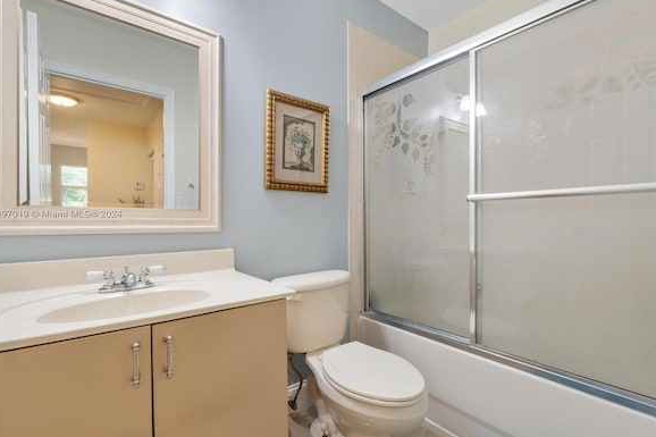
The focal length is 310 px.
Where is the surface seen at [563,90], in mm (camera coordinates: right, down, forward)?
(900, -490, 1152)

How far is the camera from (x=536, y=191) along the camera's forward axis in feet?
3.94

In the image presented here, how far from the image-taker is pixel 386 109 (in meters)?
1.86

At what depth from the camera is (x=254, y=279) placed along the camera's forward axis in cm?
125

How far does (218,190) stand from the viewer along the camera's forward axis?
142 centimetres

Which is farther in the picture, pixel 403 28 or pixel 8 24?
pixel 403 28

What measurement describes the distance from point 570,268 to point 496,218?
1.06 feet

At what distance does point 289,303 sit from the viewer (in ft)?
4.60

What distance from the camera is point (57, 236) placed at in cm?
112

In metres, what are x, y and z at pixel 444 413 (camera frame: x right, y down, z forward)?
(0.55, 0.91, 1.46)

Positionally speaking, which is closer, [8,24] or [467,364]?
[8,24]

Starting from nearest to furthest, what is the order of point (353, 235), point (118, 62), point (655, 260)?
point (655, 260) → point (118, 62) → point (353, 235)

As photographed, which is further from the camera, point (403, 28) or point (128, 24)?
point (403, 28)

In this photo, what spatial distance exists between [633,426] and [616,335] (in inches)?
10.7

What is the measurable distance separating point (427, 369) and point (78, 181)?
1690 millimetres

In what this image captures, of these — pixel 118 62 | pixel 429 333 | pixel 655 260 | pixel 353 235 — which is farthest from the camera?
pixel 353 235

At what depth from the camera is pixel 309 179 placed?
1723mm

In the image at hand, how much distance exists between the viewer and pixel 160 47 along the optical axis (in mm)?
1304

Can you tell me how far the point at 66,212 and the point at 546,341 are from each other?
1.86m

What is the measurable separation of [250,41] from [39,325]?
1372 mm

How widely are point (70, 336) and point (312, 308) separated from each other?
0.90 meters

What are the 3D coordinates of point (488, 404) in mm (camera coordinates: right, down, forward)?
(675, 779, 1296)

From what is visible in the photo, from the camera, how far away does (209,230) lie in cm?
140
